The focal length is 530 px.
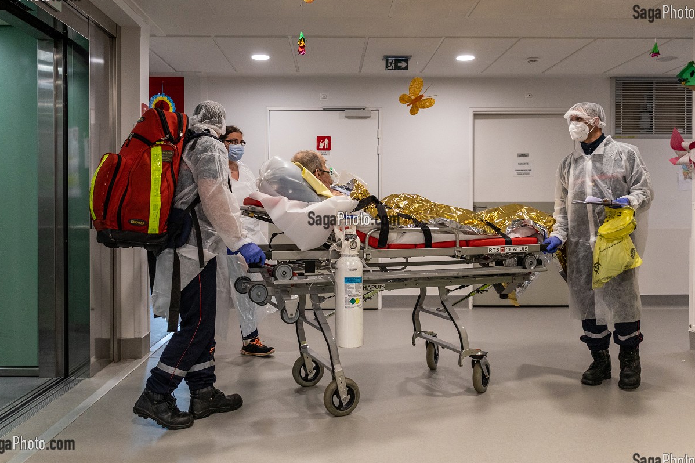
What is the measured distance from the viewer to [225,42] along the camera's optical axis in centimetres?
418

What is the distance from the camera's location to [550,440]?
230 centimetres

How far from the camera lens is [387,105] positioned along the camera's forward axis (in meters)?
5.47

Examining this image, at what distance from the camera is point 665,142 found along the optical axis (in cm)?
546

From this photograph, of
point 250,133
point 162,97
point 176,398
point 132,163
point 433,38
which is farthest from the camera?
point 250,133

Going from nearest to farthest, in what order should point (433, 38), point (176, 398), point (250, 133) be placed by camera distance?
1. point (176, 398)
2. point (433, 38)
3. point (250, 133)

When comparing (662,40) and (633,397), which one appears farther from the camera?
(662,40)

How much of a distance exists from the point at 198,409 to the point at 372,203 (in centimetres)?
127

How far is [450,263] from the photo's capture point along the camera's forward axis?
274 cm

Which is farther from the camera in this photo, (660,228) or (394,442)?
(660,228)

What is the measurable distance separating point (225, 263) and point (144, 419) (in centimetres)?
83

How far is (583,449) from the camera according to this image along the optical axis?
2.20 m

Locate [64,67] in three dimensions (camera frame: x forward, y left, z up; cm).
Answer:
(308, 163, 95)

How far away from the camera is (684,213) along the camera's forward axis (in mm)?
5513

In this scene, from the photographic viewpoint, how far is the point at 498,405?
2.72 m

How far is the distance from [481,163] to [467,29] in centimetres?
193

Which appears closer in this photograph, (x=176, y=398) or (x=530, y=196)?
(x=176, y=398)

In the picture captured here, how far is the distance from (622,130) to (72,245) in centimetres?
514

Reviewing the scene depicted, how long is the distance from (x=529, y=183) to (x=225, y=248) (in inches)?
154

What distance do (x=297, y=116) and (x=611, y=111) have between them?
127 inches

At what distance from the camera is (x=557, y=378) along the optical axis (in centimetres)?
314

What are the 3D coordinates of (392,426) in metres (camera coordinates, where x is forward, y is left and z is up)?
(2.45, -0.21, -0.89)

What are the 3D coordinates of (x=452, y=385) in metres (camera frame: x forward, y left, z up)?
(3.01, -0.59, -0.87)
